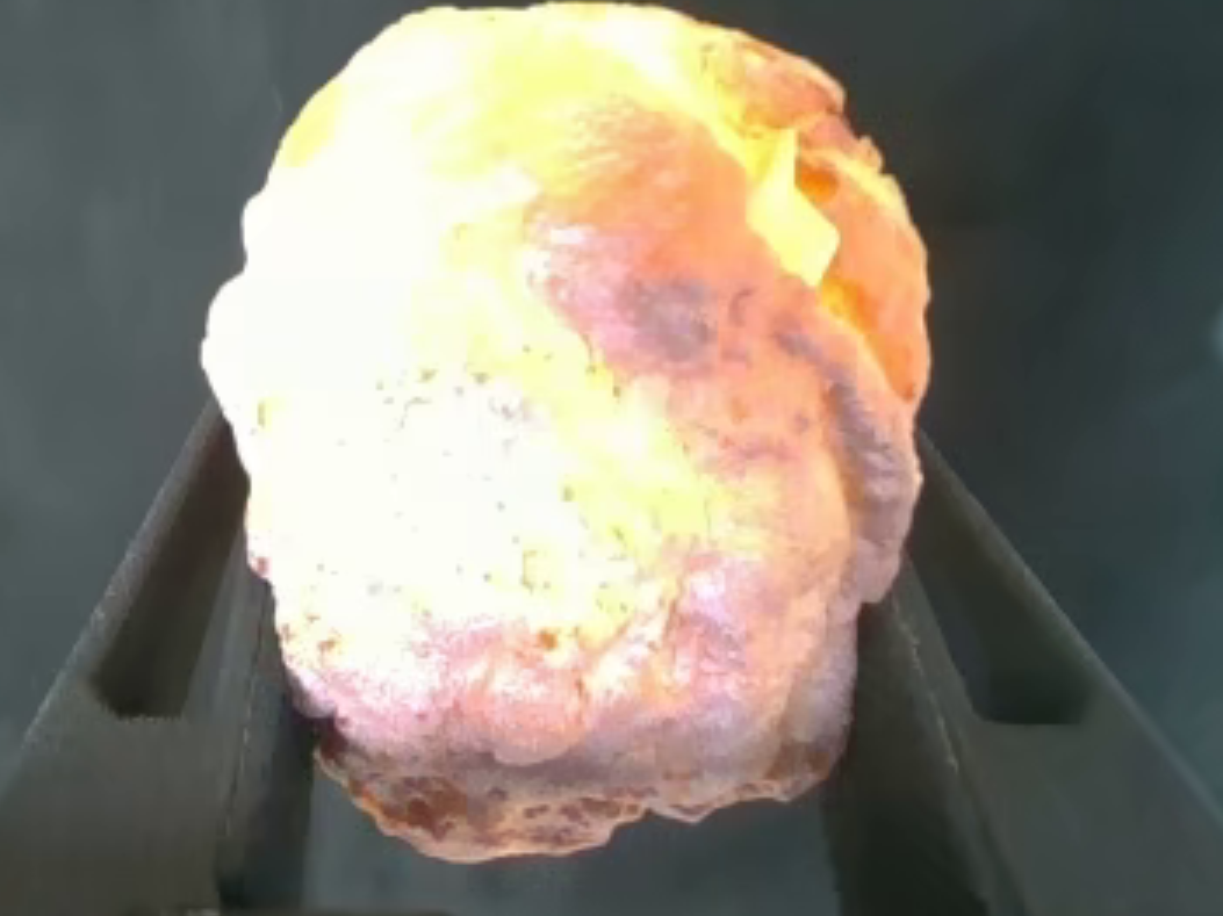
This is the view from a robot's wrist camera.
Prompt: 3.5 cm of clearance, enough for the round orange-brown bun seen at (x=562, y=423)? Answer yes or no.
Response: No.

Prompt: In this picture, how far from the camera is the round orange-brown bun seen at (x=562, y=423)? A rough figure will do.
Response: ~8 cm.

